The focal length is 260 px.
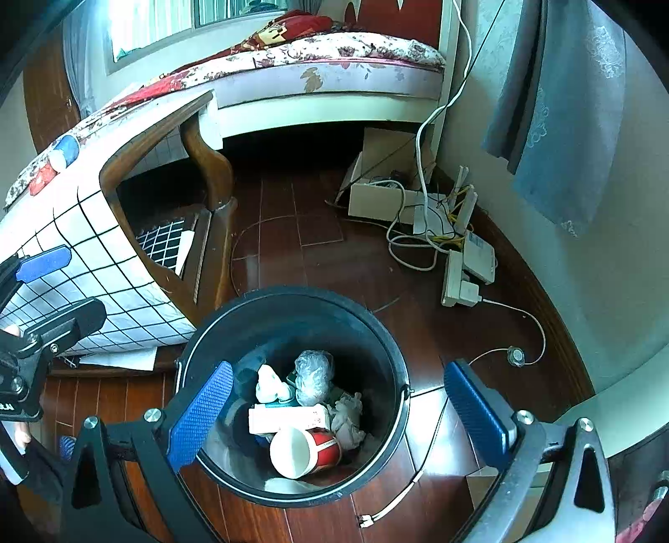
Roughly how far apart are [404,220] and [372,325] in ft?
1.737

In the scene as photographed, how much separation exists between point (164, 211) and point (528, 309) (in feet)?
3.655

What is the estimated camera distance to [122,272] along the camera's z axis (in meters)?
0.196

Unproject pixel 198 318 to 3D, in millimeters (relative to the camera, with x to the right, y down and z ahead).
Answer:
(-212, 48, 352)

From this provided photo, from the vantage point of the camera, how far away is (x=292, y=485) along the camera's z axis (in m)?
0.219

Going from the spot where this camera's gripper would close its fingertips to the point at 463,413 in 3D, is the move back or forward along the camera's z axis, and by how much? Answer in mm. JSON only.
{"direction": "back", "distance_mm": 47}

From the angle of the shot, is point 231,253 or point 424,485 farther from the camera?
point 231,253

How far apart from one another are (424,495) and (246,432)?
0.326 metres

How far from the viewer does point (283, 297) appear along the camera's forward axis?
0.294 metres

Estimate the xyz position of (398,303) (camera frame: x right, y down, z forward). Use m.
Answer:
(0.140, 0.034, 0.574)

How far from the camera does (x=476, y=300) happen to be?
523mm

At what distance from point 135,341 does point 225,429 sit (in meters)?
0.197

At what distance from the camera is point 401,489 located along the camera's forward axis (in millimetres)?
336

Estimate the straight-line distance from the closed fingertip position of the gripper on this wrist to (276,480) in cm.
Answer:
22.9

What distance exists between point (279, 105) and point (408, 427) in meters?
0.846

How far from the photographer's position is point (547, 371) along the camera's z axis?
0.431 meters

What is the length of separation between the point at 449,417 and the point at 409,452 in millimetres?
105

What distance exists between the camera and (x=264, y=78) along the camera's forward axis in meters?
0.501

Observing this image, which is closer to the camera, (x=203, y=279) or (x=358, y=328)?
(x=358, y=328)

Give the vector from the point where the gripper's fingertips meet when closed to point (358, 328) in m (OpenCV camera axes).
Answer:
(0.024, 0.009, 0.156)

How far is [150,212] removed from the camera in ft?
2.223

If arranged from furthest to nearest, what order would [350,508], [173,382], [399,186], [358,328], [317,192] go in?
[317,192], [399,186], [173,382], [350,508], [358,328]

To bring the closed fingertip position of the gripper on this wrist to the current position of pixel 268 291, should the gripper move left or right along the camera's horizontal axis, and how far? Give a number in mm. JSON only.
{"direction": "left", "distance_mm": 81}

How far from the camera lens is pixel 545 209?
0.981ft

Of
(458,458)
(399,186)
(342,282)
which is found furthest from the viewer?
(399,186)

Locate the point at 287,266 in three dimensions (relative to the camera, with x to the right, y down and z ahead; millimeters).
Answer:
(-126, -54, 646)

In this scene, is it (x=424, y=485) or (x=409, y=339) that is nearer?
(x=424, y=485)
